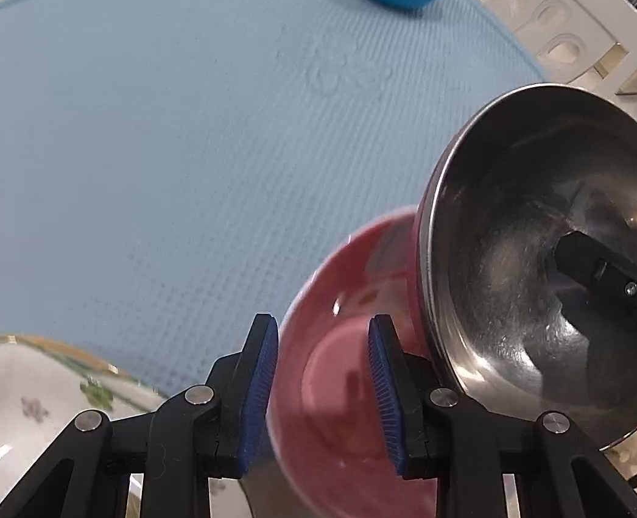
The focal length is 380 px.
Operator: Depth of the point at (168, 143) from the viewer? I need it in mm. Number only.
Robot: 209
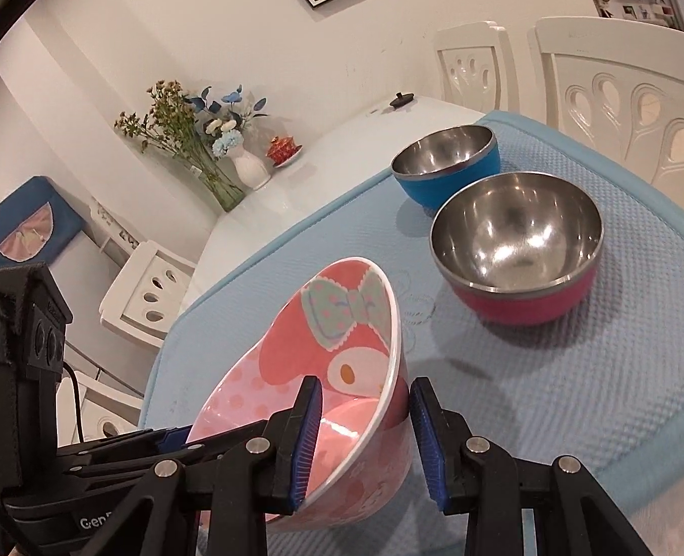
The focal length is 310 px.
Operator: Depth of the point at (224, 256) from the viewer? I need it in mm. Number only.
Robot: 677
